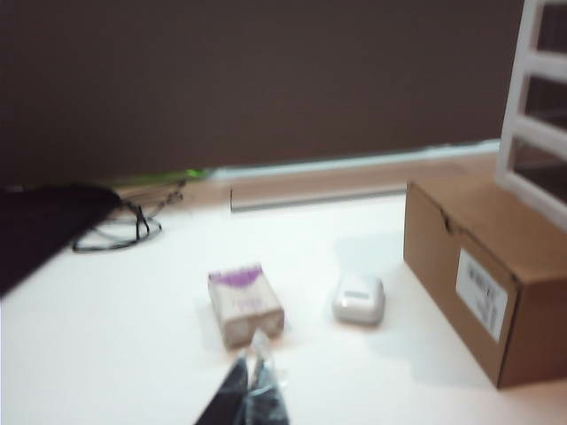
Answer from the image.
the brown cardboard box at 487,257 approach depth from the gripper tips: 17.1 cm
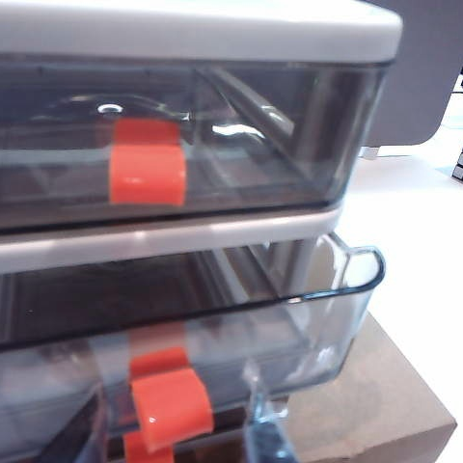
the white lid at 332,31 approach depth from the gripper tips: 5.7 cm
